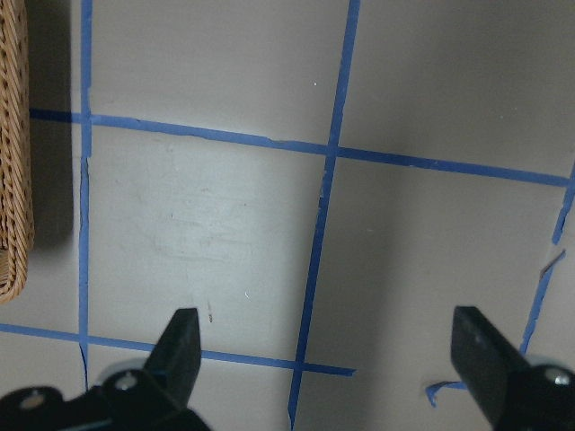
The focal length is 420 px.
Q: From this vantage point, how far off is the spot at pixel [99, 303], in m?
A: ~0.449 metres
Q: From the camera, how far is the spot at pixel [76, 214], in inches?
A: ~16.8 inches
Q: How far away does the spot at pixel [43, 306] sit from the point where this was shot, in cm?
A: ~45.1 centimetres
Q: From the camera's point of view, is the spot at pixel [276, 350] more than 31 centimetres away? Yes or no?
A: yes
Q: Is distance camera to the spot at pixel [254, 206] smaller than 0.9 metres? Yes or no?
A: yes
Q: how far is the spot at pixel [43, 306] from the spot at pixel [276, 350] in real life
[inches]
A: ~10.0 inches
